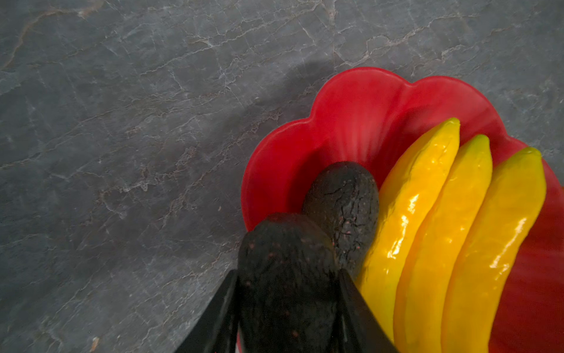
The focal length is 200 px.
pixel (279, 82) camera distance: 20 cm
pixel (453, 126) camera distance: 14 cm
pixel (276, 304) camera distance: 7 cm
pixel (308, 82) camera distance: 20 cm
pixel (265, 33) camera distance: 20 cm
pixel (238, 98) camera distance: 19 cm
distance from pixel (279, 82) to pixel (453, 126): 15 cm
